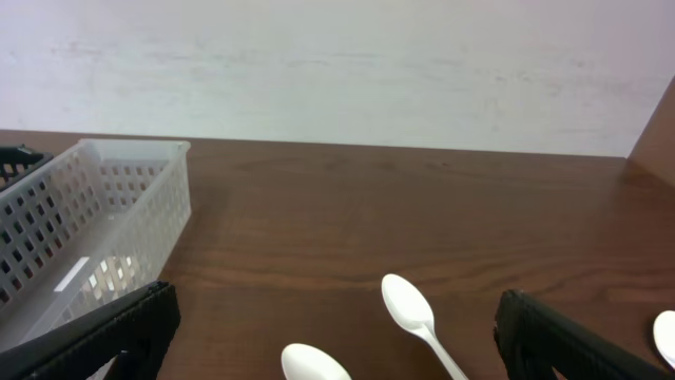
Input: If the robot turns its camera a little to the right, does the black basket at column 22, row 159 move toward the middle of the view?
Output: No.
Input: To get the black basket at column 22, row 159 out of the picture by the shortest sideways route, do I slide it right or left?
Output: Left.
